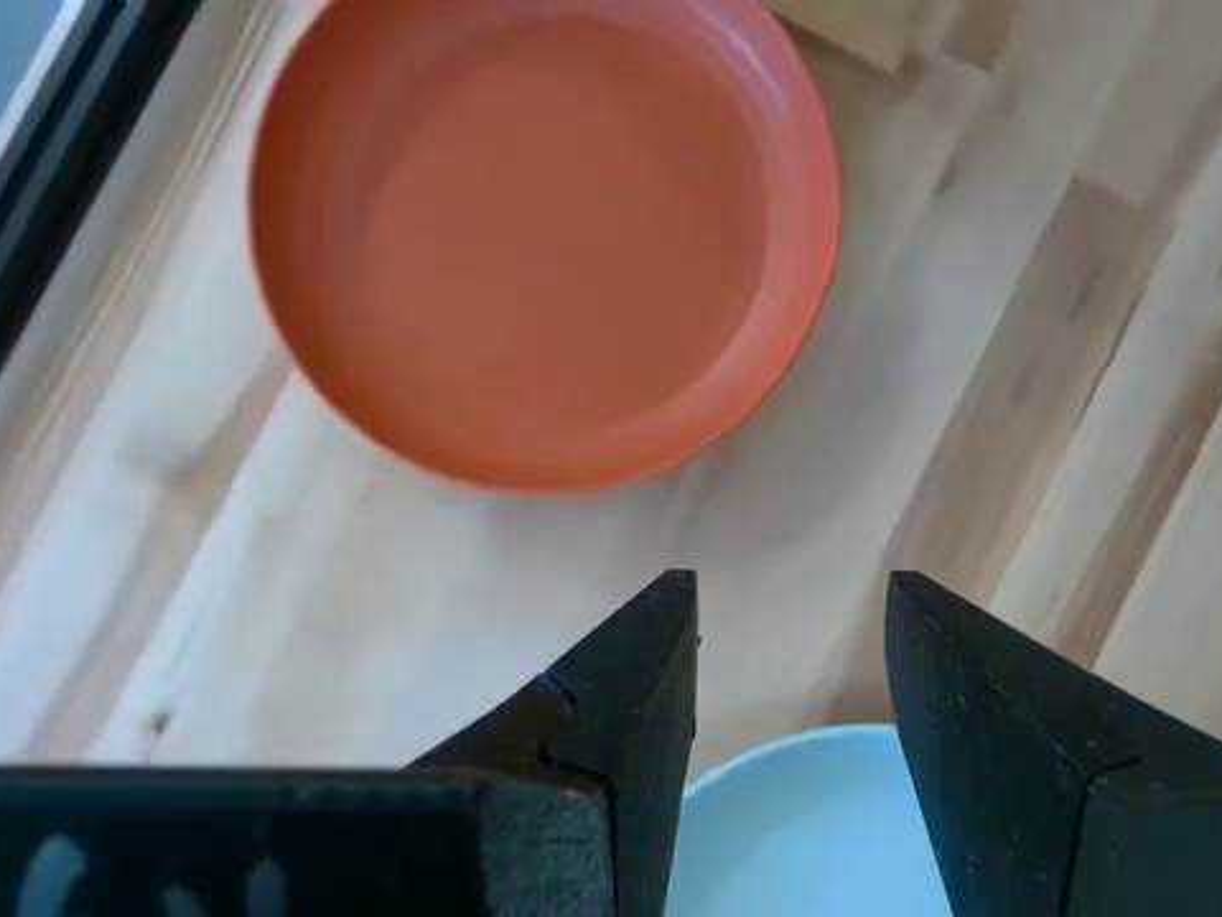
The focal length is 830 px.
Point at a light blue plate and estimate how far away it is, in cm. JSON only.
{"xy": [803, 841], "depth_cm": 29.7}
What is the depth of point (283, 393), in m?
0.304
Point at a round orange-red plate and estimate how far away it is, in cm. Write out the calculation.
Location: (548, 182)
Edges: (253, 245), (836, 245)
Size in the image = 836 - 253 = 583 px
Actual size ~ 19.7 cm
Distance from the camera = focal length * actual size / size in the image = 830 * 19.7 / 583 = 28.0 cm
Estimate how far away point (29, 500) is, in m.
0.301
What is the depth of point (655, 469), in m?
0.273
